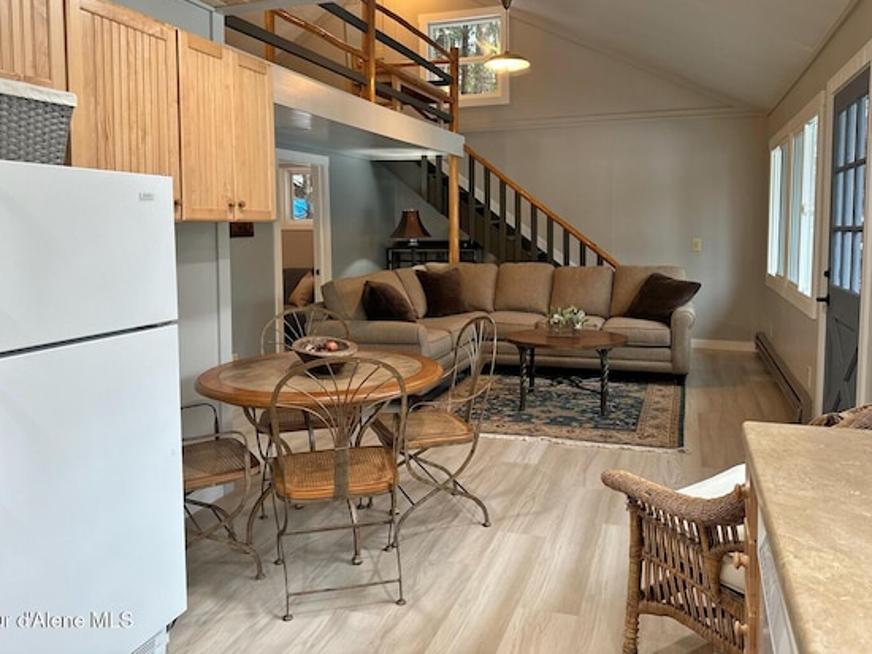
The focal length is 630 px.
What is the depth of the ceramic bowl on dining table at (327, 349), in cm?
264.3
